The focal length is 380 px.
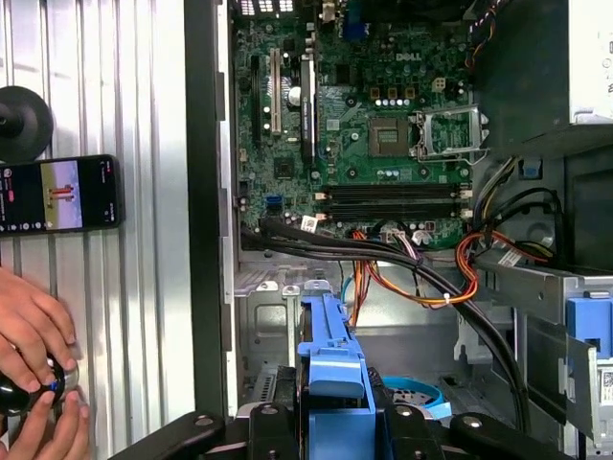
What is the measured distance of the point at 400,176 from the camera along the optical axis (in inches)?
15.77

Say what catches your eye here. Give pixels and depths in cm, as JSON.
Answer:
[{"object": "disk", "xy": [330, 369], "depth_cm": 12.4}, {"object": "phone", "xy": [56, 195], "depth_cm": 40.6}]

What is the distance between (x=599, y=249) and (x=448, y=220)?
0.461 ft

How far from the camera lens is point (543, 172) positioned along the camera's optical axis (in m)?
0.41

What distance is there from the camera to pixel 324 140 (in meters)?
0.40

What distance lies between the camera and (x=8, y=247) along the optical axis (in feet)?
1.38

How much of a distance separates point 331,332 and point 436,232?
0.874 feet

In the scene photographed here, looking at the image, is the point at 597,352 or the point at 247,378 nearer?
the point at 597,352

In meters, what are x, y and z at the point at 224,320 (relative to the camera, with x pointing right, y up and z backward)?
(-0.054, -0.057, -0.251)

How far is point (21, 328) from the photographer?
372 mm

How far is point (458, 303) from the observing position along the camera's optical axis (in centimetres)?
32.4

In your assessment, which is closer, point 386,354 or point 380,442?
point 380,442

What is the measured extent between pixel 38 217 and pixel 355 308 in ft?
1.16

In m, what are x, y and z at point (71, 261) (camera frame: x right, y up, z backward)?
(-0.264, -0.030, -0.421)

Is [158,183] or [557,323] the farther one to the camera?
[158,183]

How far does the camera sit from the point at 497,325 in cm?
36.5

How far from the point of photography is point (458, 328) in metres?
0.36

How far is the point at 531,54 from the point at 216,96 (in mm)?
249
